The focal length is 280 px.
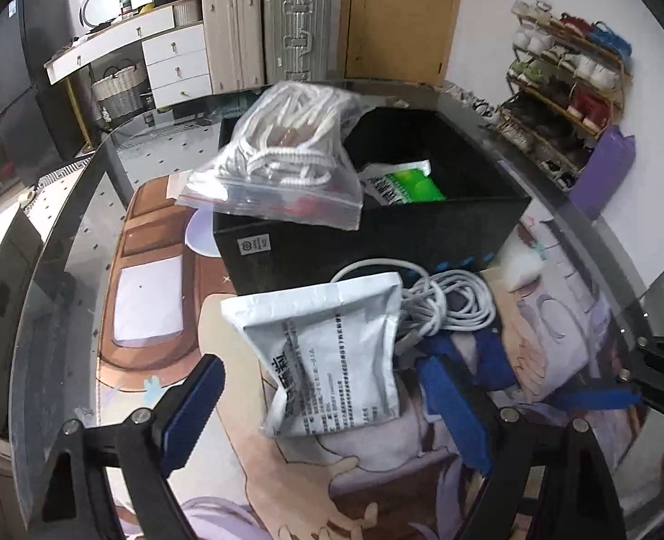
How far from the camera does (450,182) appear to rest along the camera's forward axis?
0.206 m

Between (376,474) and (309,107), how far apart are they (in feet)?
0.639

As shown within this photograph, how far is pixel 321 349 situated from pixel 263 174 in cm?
7.7

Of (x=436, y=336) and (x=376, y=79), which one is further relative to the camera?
(x=376, y=79)

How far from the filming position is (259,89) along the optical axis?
1.414ft

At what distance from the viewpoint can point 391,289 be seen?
0.107 meters

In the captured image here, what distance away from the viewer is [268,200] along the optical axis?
0.358 feet

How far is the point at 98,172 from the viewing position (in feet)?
0.979

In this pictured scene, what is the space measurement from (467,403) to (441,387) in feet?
0.061

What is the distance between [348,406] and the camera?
0.390 feet

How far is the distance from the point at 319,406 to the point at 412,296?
72mm

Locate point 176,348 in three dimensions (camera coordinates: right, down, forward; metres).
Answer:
(-0.093, 0.046, 0.144)

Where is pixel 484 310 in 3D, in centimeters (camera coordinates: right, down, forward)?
(10.1, 2.6, 16.6)

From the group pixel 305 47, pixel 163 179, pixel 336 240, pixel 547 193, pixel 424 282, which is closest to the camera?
pixel 336 240

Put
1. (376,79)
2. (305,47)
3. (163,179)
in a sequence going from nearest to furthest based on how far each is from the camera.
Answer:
1. (163,179)
2. (305,47)
3. (376,79)

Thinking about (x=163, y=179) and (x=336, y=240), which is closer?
(x=336, y=240)

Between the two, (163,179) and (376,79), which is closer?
(163,179)

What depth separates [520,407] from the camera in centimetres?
13.3

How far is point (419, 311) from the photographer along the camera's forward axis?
0.142 meters

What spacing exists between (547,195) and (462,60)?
2.210m

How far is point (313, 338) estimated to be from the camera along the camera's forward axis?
0.109 metres

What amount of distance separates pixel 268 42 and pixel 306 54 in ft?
0.709

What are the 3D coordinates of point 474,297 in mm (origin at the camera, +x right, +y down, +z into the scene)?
(96, 18, 172)
